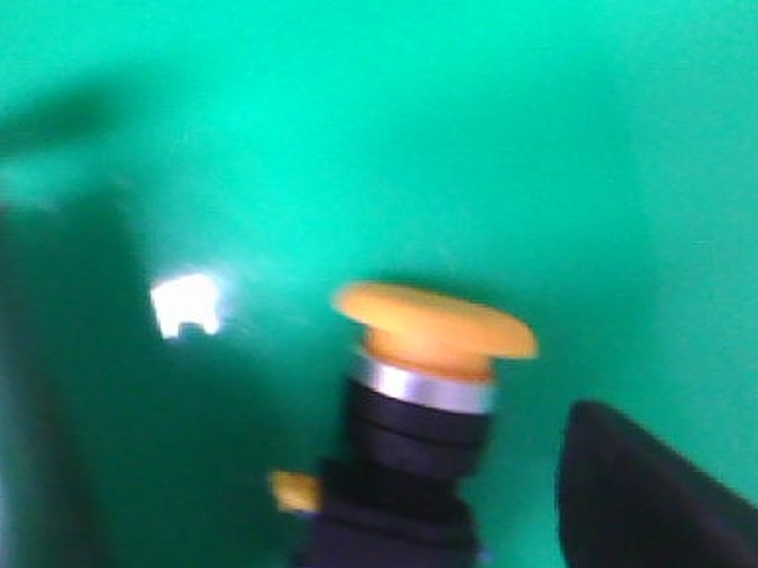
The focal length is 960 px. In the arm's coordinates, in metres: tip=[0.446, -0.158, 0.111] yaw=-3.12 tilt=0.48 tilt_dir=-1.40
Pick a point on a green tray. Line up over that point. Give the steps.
Green tray: at (535, 49)
Where the gripper would land: (310, 420)
Offset right in the picture ≈ 0.051 m
Offset up in the picture ≈ 0.078 m
Picture right, in the arm's axes = (cos(yaw), sin(yaw)) = (cos(-3.12), sin(-3.12)) = (-1.000, -0.022)
Picture up, in the arm's axes = (-sin(yaw), cos(yaw)) = (0.022, -1.000)
Move = offset right × picture right + offset up × picture up = 0.051 × (-1.000, -0.022) + 0.078 × (0.022, -1.000) = (-0.049, -0.079) m
Goal = tip + move = (0.446, -0.158) + (-0.049, -0.079) = (0.397, -0.237) m
Distance to move = √((-0.049)² + (-0.079)²) = 0.093 m
Lined up already (within 0.02 m)? 0.093 ≥ 0.02, so no
